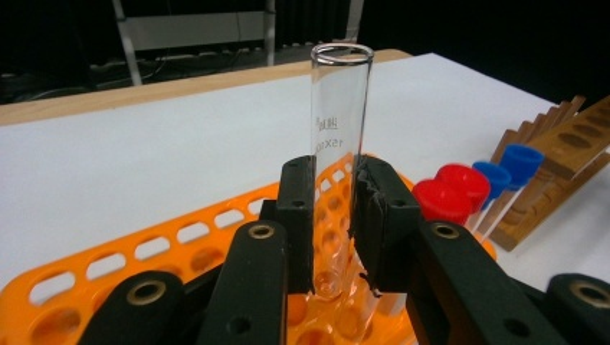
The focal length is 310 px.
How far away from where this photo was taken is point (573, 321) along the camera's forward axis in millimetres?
53

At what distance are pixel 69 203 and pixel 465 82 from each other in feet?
1.931

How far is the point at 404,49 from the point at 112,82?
1.562 metres

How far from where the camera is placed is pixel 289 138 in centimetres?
35.2

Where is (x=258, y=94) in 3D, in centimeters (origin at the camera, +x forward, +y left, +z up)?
(43.2, 6.3, 10.9)

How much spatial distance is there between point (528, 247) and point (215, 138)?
31.1 cm

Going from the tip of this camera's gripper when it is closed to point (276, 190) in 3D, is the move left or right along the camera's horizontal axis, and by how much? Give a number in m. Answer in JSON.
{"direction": "left", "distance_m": 0.029}

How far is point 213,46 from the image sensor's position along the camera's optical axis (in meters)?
2.098

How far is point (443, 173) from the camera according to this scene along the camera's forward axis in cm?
12.6

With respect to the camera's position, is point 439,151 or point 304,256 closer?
point 304,256

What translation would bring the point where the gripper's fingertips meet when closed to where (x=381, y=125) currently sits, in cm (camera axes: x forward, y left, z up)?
(28.4, -8.9, 6.6)

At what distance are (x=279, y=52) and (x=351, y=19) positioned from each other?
0.734m

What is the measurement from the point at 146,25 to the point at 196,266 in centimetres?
164.0

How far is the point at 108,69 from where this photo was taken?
1859mm

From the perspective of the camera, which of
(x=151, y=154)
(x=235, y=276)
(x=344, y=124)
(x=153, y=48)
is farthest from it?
(x=153, y=48)

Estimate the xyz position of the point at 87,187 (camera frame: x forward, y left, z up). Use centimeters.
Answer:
(26.3, 18.5, -1.3)

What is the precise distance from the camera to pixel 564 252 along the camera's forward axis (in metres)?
0.259

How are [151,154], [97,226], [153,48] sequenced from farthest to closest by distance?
[153,48] → [151,154] → [97,226]

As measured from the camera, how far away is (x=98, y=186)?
26.6 centimetres

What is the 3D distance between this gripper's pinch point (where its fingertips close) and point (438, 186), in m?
0.038

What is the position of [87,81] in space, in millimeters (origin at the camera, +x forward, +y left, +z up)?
(1422, 997, 422)

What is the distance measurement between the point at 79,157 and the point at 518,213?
39.1 centimetres

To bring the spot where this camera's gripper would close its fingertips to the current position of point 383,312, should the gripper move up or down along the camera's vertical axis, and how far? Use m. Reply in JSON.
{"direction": "down", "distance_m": 0.061}

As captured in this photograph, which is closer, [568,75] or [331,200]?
[331,200]

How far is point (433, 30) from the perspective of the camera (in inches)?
47.77

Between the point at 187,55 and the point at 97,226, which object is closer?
the point at 97,226

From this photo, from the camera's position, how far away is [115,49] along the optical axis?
186.3 cm
